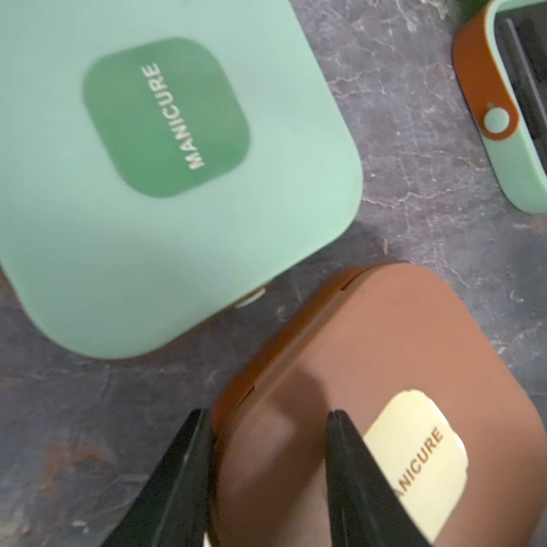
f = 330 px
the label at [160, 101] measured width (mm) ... 40
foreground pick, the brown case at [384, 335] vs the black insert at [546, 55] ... brown case
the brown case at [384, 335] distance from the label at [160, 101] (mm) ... 96
